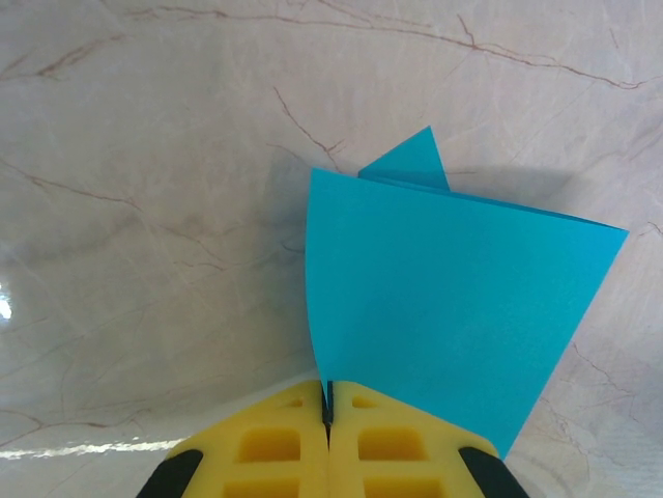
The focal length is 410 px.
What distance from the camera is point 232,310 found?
3.50 inches

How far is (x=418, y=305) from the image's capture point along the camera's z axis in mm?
103

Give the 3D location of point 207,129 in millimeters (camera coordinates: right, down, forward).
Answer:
(-21, -22, 73)

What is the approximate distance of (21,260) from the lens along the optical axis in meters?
0.069

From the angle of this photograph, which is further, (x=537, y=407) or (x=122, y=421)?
(x=537, y=407)

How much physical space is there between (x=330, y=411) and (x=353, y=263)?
33mm

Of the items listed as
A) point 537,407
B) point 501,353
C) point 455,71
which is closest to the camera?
point 455,71

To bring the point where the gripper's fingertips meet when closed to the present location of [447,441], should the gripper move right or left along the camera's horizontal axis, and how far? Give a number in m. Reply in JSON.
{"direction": "right", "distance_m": 0.018}

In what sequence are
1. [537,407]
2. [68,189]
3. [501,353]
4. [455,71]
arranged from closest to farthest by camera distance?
1. [68,189]
2. [455,71]
3. [501,353]
4. [537,407]

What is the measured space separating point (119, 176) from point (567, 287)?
12.2cm

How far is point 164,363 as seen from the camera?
8.7 centimetres

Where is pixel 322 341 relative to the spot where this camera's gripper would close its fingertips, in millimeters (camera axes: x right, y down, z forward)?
(-1, -14, 4)

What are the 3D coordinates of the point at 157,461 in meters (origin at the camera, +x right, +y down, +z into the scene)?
(-0.040, 0.050, 0.097)

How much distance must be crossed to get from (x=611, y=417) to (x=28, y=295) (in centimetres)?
23.9

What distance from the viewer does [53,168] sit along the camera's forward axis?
6.5 cm

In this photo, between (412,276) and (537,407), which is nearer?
(412,276)

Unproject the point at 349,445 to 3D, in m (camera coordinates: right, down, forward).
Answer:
(0.004, 0.031, 0.064)

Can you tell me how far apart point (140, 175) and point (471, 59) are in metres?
0.073

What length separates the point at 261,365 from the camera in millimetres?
98

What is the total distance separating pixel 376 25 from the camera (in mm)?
77

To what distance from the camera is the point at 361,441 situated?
0.223 feet

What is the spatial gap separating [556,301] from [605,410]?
10.9cm

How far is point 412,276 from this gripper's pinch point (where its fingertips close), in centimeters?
3.6

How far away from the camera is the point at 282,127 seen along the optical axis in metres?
0.078

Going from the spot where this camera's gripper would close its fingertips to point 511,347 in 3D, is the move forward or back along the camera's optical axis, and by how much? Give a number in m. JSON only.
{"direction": "forward", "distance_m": 0.031}

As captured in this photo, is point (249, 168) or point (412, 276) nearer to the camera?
point (249, 168)

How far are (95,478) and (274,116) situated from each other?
9.0cm
